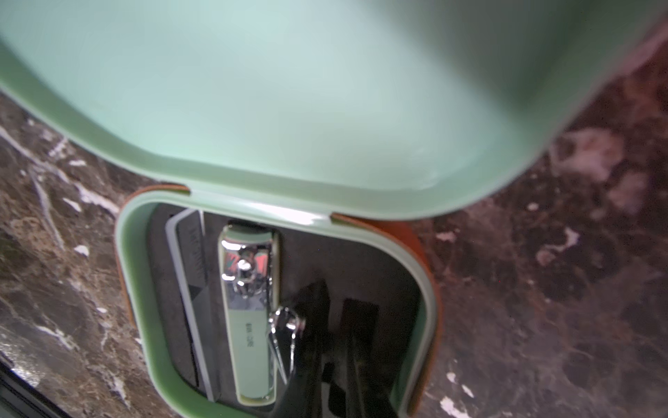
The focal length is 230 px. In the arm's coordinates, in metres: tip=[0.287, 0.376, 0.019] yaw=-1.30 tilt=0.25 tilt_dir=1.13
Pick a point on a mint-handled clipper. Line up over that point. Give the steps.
Mint-handled clipper: pixel (247, 244)
Going straight down, the gripper lands at: (332, 348)
Gap right in the picture ≈ -0.025 m
Gap up in the picture ≈ 0.046 m
Picture right, in the arm's axes = (cos(yaw), sin(yaw)) = (cos(-1.30), sin(-1.30)) = (0.267, -0.964)
Picture up, in the arm's axes = (-sin(yaw), cos(yaw)) = (0.964, 0.267)
Move = gap right × picture right + gap up × picture up = -0.025 × (0.267, -0.964) + 0.046 × (0.964, 0.267) = (0.038, 0.036) m
New position = tip + move = (0.287, 0.376) + (0.038, 0.036) = (0.325, 0.412) m
Length of the move = √(0.038² + 0.036²) = 0.052 m
Lined up to begin with (within 0.02 m)? 0.052 ≥ 0.02, so no
